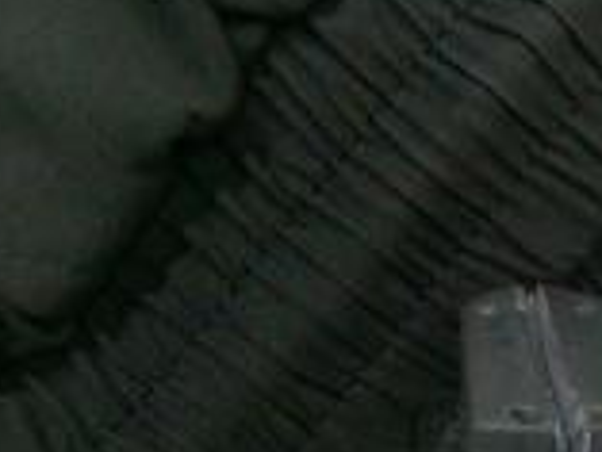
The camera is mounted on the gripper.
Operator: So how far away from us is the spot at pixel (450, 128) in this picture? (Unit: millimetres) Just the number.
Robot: 117
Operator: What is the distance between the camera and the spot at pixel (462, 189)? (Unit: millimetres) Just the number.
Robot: 118
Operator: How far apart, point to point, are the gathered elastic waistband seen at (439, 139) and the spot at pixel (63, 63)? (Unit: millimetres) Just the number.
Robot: 49
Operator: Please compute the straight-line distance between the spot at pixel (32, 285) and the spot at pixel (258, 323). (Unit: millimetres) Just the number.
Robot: 30
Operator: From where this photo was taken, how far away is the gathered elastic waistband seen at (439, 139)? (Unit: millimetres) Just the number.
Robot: 117
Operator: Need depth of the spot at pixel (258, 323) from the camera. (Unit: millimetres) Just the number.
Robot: 124
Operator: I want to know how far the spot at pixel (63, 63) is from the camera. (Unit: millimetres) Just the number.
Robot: 113
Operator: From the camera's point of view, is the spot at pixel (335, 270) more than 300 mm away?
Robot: No
